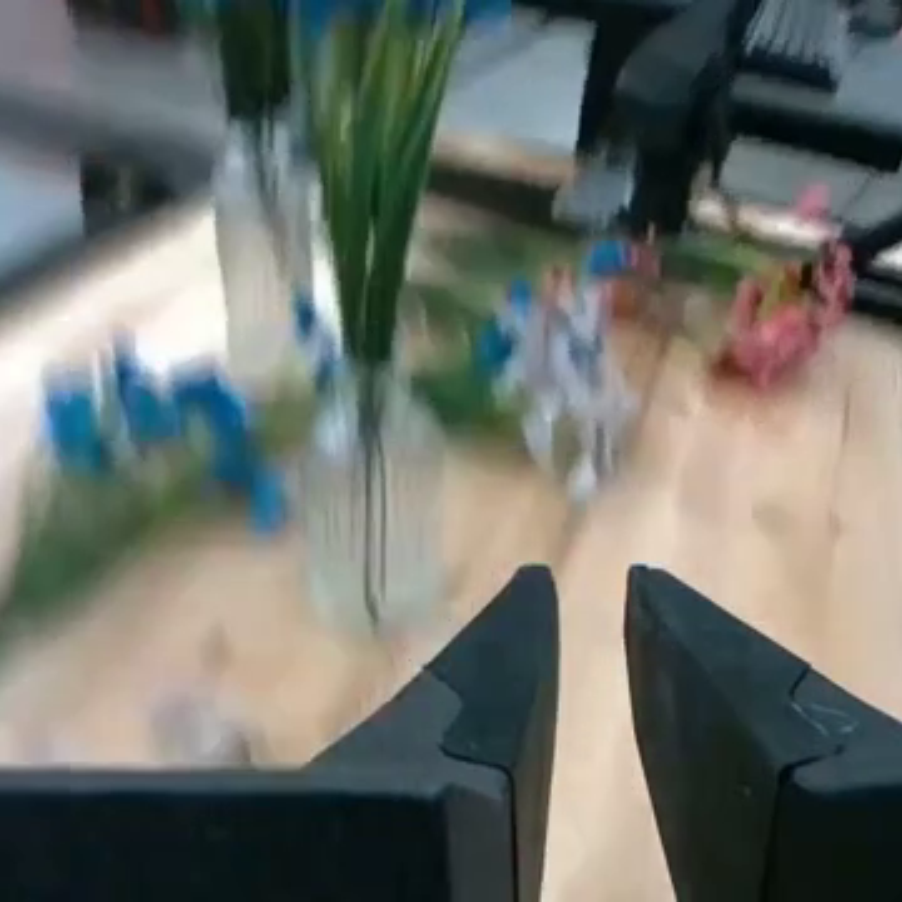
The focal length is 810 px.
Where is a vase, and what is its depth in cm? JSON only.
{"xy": [374, 454], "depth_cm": 32.3}
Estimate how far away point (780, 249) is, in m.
0.62
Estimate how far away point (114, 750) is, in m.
0.31
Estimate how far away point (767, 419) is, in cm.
53.9
